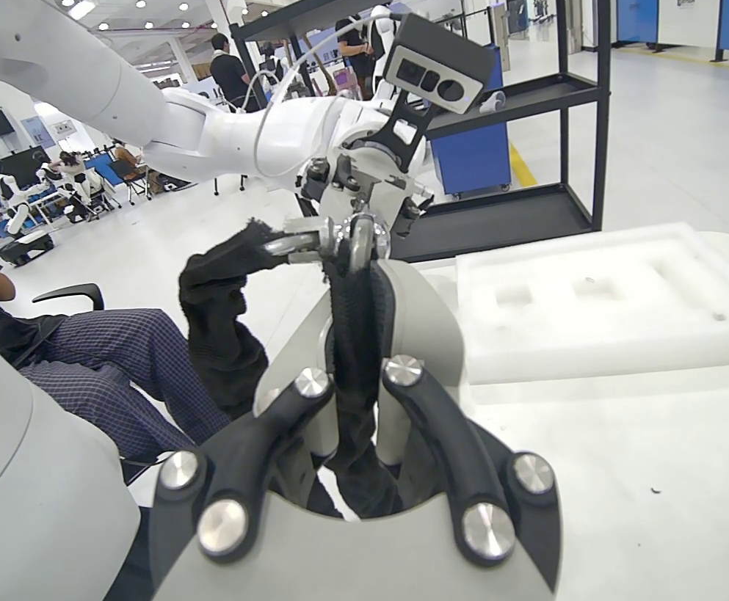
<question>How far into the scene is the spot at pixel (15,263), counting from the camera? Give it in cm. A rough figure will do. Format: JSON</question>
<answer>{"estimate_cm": 386}</answer>
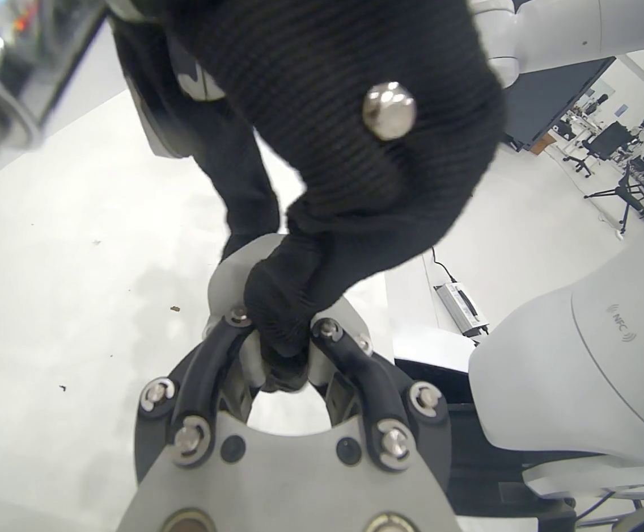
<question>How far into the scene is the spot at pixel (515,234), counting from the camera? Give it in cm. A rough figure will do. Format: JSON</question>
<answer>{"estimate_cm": 234}</answer>
